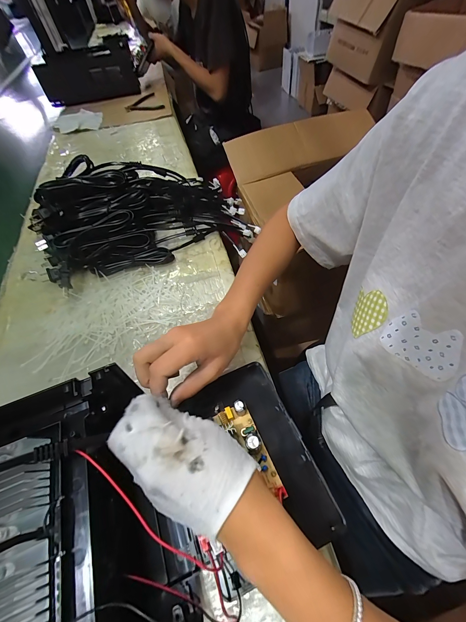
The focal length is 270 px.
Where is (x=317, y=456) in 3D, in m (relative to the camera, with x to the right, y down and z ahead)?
(0.132, 0.227, 0.415)

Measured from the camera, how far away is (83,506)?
0.209 meters

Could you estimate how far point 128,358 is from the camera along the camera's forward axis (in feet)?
1.273

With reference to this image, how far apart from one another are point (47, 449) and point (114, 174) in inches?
17.66

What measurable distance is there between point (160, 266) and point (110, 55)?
1.008 m

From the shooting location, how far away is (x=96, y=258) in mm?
483

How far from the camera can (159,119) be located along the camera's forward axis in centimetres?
91.0

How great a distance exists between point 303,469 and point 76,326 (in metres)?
0.378

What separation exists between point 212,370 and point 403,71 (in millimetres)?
2260

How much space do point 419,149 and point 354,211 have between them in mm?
85

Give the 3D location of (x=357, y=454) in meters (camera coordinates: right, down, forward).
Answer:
(0.170, 0.196, 0.363)

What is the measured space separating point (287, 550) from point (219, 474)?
63 millimetres

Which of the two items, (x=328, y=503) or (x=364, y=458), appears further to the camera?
(x=364, y=458)

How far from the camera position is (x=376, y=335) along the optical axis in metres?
0.263

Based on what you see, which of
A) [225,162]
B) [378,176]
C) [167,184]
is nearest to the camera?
[378,176]

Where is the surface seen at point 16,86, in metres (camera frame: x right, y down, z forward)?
(-1.209, -1.257, 1.483)

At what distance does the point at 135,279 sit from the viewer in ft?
1.536

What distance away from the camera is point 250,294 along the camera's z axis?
0.342 meters

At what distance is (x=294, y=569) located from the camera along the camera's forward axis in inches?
6.67

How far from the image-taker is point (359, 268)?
322 mm

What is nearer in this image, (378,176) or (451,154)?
(451,154)

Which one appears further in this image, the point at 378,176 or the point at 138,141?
the point at 138,141

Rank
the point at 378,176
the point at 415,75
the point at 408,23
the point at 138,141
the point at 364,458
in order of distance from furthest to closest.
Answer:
the point at 415,75 → the point at 408,23 → the point at 138,141 → the point at 364,458 → the point at 378,176
